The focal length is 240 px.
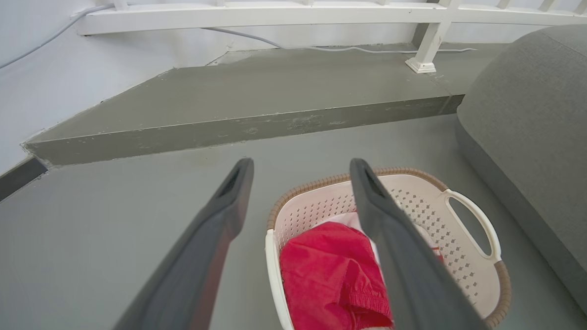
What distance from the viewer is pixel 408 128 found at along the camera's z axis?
655mm

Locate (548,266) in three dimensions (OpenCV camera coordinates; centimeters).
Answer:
(47.2, 18.9, 42.7)

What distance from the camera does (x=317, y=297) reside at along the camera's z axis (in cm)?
30.9

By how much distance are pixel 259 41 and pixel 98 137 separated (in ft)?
1.770

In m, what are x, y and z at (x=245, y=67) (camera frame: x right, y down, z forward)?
(-0.136, -0.278, 0.673)

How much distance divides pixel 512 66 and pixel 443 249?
34.7cm

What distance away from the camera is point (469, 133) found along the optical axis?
504 millimetres

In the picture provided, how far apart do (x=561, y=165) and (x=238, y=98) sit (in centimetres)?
61.4

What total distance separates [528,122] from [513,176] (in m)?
0.099

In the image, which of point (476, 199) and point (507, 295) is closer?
point (507, 295)

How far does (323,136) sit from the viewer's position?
2.016ft

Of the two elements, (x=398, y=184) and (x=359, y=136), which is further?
(x=359, y=136)

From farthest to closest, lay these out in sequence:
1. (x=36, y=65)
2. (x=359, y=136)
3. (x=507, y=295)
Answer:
(x=359, y=136)
(x=36, y=65)
(x=507, y=295)

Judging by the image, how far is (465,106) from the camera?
511mm

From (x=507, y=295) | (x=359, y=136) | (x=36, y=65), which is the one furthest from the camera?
(x=359, y=136)

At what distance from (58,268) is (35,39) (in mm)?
394

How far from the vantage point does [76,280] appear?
1.239 ft

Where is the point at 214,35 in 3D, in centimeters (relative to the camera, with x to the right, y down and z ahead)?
(-24.0, -39.4, 70.9)

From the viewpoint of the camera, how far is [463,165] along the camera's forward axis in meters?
0.579

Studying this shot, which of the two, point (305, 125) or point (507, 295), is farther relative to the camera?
point (305, 125)

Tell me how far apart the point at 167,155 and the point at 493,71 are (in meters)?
0.699

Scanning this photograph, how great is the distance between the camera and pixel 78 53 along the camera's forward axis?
0.447 meters

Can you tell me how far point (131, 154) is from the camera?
1.742 ft
